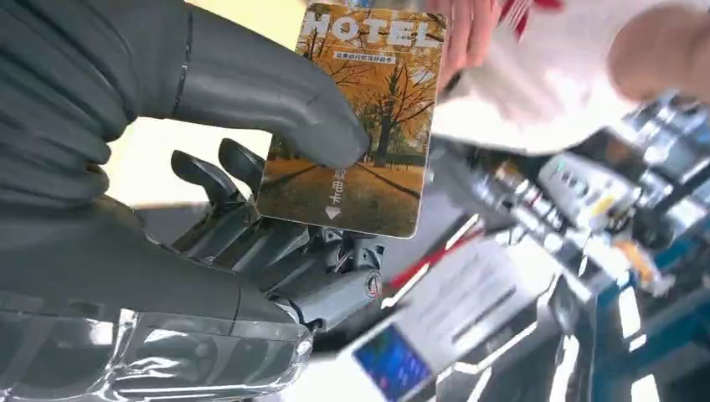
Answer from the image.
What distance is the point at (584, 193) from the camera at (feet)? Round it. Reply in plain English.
Around 6 feet.
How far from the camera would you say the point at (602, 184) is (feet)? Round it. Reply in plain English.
About 6 feet.
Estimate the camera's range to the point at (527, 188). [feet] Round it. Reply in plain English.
Around 6 feet.
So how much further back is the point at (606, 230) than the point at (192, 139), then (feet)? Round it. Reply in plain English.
It's 4 feet farther away.
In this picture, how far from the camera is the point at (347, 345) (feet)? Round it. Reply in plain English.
It's 4 feet away.
